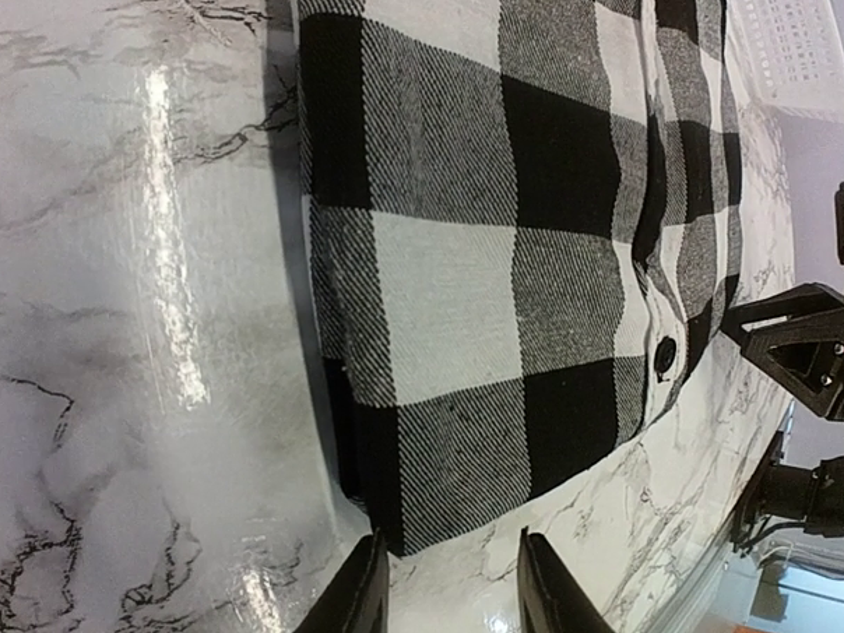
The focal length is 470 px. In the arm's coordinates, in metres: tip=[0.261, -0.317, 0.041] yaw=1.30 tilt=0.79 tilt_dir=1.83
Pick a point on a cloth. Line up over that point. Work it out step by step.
Cloth: at (521, 151)
Where the gripper would land: (419, 535)
Gap right in the image ≈ 0.028 m
Gap up in the image ≈ 0.090 m
Image right, in the arm's axes = (cos(yaw), sin(yaw)) = (cos(1.30), sin(1.30)) = (0.267, 0.964)
Image up, in the arm's axes = (-sin(yaw), cos(yaw)) = (-0.964, 0.267)
Move = gap right × image right + gap up × image up = 0.028 × (0.267, 0.964) + 0.090 × (-0.964, 0.267) = (-0.079, 0.051) m
New position = tip + move = (0.261, -0.317) + (-0.079, 0.051) = (0.182, -0.266) m
Length of the move = √((-0.079)² + 0.051²) = 0.094 m
Lined up already (within 0.02 m)? 0.094 ≥ 0.02, so no
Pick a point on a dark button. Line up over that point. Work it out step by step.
Dark button: at (665, 357)
Where the gripper would land: (419, 535)
Gap right in the image ≈ 0.098 m
Gap up in the image ≈ 0.032 m
Image right, in the arm's axes = (cos(yaw), sin(yaw)) = (cos(1.30), sin(1.30)) = (0.267, 0.964)
Image up, in the arm's axes = (-sin(yaw), cos(yaw)) = (-0.964, 0.267)
Move = gap right × image right + gap up × image up = 0.098 × (0.267, 0.964) + 0.032 × (-0.964, 0.267) = (-0.005, 0.103) m
New position = tip + move = (0.261, -0.317) + (-0.005, 0.103) = (0.256, -0.214) m
Length of the move = √((-0.005)² + 0.103²) = 0.103 m
Lined up already (within 0.02 m)? 0.103 ≥ 0.02, so no
